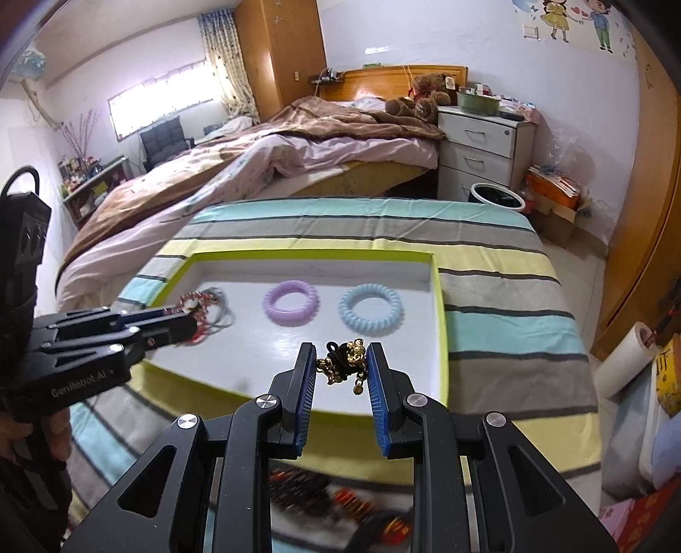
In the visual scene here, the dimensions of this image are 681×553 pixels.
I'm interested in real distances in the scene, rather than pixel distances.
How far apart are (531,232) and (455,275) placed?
0.556 feet

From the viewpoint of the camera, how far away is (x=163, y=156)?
1.89 meters

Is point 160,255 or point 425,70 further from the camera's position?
point 425,70

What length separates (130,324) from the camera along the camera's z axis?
13.2 cm

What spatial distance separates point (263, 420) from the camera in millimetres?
68

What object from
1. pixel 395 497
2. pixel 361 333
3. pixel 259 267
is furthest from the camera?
pixel 259 267

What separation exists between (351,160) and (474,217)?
0.72m

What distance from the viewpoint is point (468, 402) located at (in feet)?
0.51

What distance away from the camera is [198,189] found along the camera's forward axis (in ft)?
2.57

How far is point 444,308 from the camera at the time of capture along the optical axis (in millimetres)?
221

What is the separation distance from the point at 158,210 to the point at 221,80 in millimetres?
2364

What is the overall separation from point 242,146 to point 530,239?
1477mm

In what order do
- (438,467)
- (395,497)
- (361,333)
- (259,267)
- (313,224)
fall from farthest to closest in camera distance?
(313,224) → (259,267) → (361,333) → (395,497) → (438,467)

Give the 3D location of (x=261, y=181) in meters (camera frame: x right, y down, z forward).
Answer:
(-0.245, -0.336, 0.770)

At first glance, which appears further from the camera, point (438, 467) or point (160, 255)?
point (160, 255)

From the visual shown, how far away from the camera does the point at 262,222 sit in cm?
38.2

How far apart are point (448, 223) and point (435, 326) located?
0.18 meters

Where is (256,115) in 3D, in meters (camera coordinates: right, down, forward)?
(-0.865, -1.805, 2.264)

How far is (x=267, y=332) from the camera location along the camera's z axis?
0.739 feet

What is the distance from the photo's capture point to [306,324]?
0.23 meters

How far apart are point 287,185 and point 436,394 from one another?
815 mm

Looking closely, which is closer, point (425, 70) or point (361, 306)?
point (361, 306)

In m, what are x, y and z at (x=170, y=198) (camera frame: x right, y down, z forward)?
(-0.571, -0.299, 0.726)
